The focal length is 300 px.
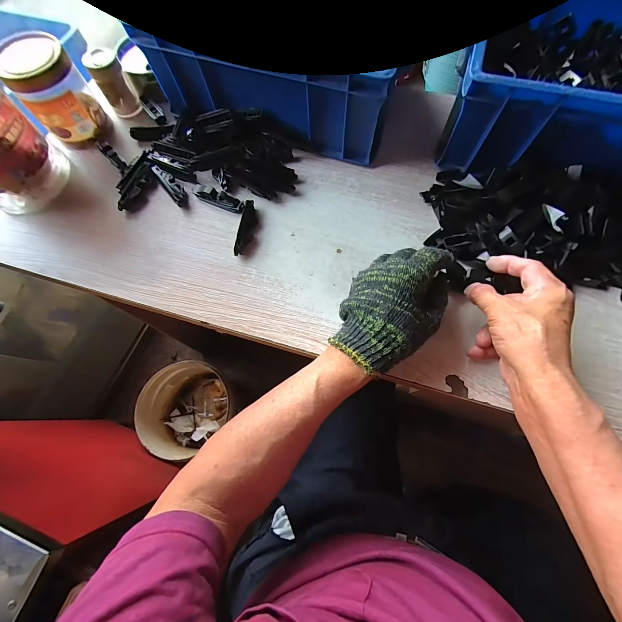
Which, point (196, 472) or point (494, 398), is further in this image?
point (494, 398)

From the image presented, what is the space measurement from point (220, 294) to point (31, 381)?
3.229 ft

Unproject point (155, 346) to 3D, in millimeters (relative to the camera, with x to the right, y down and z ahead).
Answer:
(-575, 131, 1099)

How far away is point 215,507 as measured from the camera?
270 millimetres

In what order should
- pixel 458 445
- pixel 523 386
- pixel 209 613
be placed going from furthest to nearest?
1. pixel 458 445
2. pixel 523 386
3. pixel 209 613

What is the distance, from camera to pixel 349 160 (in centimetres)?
43.0

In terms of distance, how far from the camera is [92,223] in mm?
427

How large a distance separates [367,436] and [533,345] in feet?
1.00

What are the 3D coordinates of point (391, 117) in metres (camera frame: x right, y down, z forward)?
(0.116, -0.279, 0.429)

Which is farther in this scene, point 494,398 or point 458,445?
point 458,445

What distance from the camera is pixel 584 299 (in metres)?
0.35

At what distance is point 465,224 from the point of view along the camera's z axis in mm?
379

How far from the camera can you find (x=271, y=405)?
29.9cm

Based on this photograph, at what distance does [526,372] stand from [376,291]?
145 millimetres

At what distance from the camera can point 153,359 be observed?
109.2 cm

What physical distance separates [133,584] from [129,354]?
1024mm

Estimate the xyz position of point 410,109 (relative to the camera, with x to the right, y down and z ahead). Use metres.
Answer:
(0.146, -0.296, 0.437)

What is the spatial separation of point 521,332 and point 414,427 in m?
1.00

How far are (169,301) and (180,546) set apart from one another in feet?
0.83

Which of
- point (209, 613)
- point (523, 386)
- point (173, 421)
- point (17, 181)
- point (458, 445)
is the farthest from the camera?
point (458, 445)

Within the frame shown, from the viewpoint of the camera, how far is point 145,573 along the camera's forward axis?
20.8cm

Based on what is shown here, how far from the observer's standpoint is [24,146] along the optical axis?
0.38 m

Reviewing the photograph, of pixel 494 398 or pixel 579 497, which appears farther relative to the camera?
pixel 494 398
